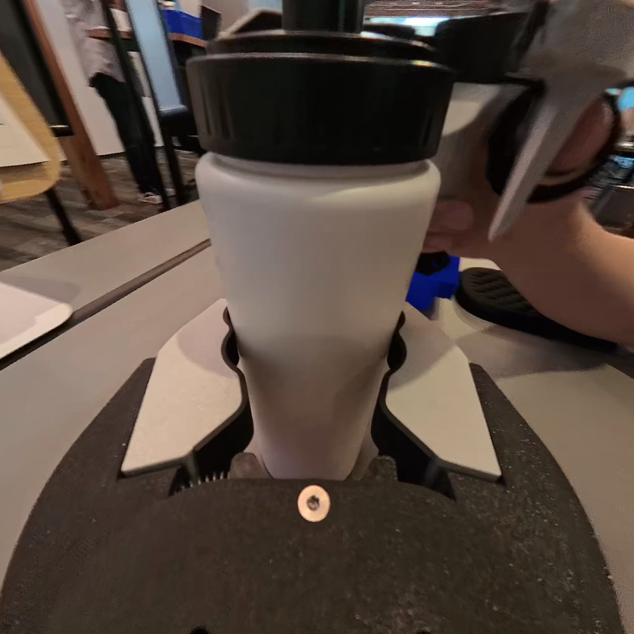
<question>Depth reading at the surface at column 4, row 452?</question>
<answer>Maybe 178 mm.</answer>
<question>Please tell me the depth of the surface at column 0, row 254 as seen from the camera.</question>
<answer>The surface at column 0, row 254 sits about 1754 mm away.</answer>
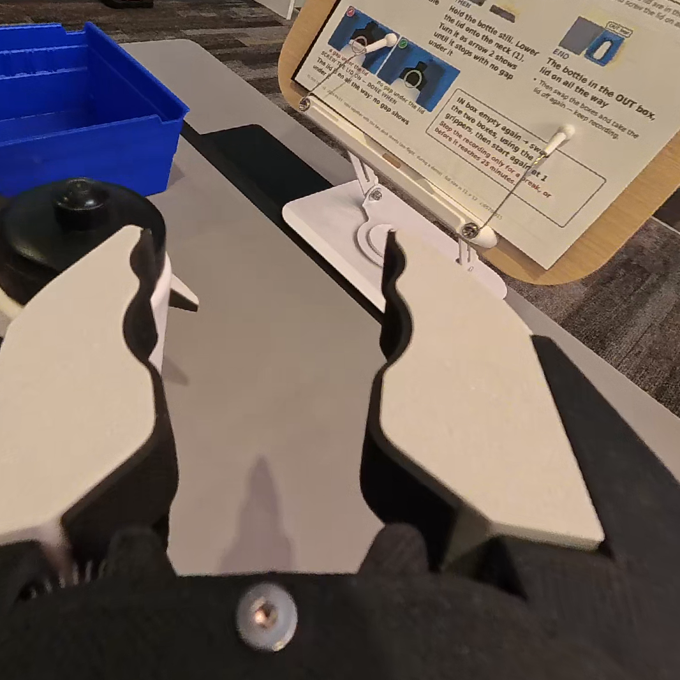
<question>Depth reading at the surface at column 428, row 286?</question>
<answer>Maybe 106 mm.</answer>
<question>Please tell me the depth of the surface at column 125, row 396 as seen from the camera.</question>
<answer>The surface at column 125, row 396 sits about 78 mm away.</answer>
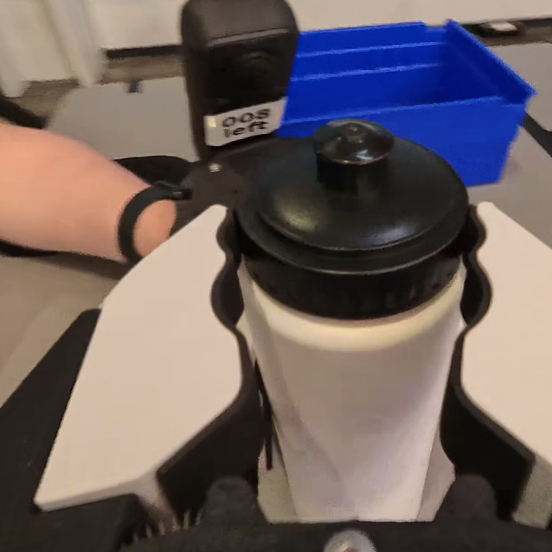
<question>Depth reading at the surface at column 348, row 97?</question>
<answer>Maybe 559 mm.</answer>
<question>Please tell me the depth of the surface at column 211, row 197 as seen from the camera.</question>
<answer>The surface at column 211, row 197 sits about 229 mm away.</answer>
